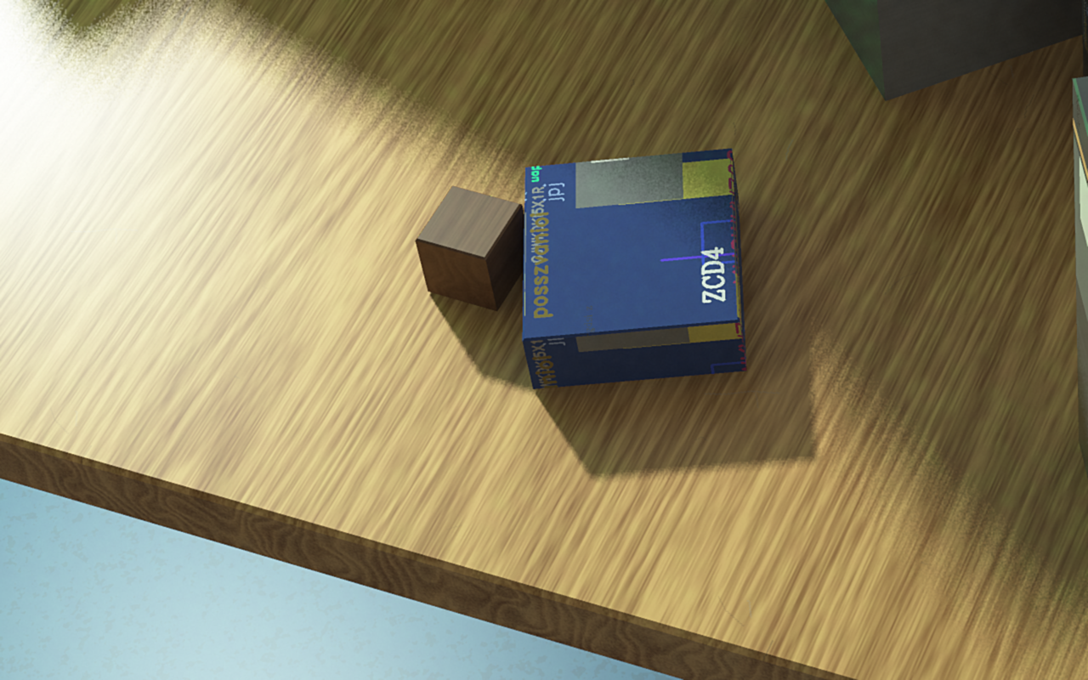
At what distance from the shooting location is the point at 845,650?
3.362 feet

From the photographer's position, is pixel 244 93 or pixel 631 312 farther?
pixel 244 93

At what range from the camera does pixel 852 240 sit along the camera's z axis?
1145mm

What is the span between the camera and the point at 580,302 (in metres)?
1.106

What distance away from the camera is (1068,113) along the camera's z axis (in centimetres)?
117.2

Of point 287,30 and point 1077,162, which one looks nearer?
point 1077,162

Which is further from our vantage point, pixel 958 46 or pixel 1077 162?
pixel 958 46

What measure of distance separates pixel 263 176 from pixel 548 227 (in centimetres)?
13.9

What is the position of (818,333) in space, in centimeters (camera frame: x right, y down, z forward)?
(9.9, -0.2, 111.8)

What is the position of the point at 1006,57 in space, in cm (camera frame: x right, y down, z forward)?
(17.9, -10.9, 119.5)

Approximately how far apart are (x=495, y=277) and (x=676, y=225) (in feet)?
0.228

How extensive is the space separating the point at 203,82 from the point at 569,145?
160 mm

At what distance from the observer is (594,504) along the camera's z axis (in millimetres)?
1080

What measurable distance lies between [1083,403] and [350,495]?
0.260 metres

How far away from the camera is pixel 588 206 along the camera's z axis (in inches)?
44.74

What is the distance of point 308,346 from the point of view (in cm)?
114.9

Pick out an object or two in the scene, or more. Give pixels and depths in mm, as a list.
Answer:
- box [632, 269]: 1113 mm

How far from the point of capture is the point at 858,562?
3.438 ft
